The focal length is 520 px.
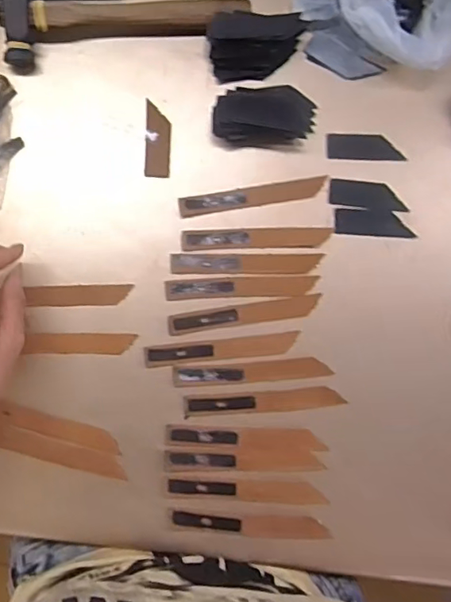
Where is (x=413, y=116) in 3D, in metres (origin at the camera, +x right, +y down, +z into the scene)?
(0.158, -0.164, 0.466)

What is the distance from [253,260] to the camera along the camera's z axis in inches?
17.50

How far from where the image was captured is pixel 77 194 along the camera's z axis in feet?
1.41

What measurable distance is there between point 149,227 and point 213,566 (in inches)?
10.17

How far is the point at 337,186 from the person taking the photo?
45.8 cm

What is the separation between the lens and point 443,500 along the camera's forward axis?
1.534 feet

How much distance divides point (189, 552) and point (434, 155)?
0.38 metres

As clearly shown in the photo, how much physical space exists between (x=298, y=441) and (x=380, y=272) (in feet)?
0.50

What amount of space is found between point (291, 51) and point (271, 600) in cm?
40.4

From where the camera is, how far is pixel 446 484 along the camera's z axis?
1.538 feet

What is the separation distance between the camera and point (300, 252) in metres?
0.45

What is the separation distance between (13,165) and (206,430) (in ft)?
0.91

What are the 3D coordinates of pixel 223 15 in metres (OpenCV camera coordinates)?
(-0.002, -0.245, 0.418)

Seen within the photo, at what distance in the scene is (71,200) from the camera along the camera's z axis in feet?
1.41

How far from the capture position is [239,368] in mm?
441

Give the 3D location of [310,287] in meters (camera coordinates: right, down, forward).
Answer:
(0.067, -0.016, 0.454)

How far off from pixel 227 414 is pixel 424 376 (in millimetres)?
162

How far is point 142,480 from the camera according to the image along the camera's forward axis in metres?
0.43
